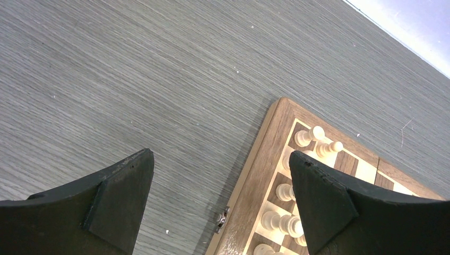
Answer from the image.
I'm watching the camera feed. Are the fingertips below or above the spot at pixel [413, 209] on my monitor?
Above
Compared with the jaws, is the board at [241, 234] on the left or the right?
Right
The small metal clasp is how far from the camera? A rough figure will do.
21 centimetres
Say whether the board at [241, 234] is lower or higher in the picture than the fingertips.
Lower
